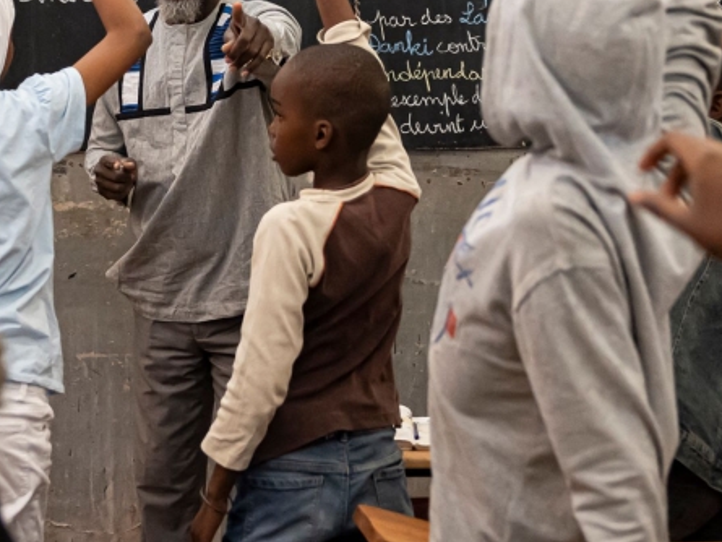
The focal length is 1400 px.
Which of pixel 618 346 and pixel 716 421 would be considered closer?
pixel 618 346

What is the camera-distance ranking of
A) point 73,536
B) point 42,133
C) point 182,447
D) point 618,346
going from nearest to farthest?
point 618,346
point 42,133
point 182,447
point 73,536

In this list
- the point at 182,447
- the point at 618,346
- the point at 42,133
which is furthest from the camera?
the point at 182,447

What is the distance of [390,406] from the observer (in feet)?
8.77

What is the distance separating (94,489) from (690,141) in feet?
10.5

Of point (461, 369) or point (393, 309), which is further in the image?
point (393, 309)

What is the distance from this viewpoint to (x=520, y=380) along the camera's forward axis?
1683 millimetres

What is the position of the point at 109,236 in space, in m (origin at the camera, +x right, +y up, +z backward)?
(-0.74, 0.10, -4.08)

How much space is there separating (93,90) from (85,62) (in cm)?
5

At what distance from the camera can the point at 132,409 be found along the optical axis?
412 centimetres

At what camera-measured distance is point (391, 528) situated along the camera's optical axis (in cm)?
238

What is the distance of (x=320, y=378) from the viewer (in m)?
2.58

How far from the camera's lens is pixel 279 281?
8.06 ft

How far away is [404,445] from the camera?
3.02 meters

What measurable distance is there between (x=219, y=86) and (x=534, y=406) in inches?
76.0

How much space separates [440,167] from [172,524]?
54.1 inches

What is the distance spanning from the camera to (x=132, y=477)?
163 inches

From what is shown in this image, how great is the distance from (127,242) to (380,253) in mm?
1660

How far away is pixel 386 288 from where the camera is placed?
2632 millimetres

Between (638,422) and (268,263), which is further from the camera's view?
(268,263)

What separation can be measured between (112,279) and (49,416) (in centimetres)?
148

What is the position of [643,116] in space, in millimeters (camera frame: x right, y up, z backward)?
(328, 183, -1688)

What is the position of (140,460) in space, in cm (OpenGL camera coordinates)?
(-55, -47, -352)
